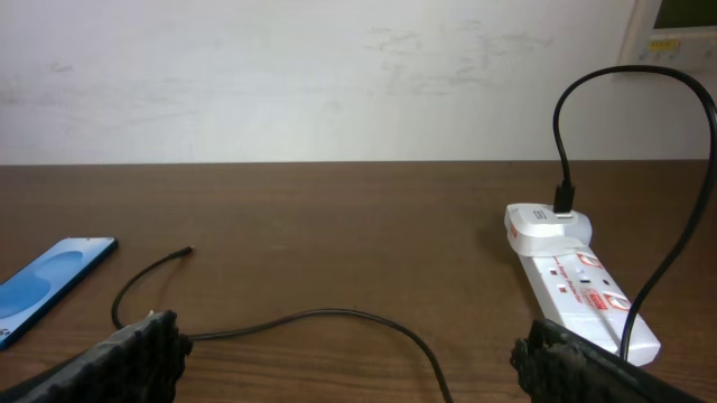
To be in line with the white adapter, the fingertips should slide 0.184 meters right.
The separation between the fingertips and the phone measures 0.429 meters.
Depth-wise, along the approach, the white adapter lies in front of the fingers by 0.160 meters.
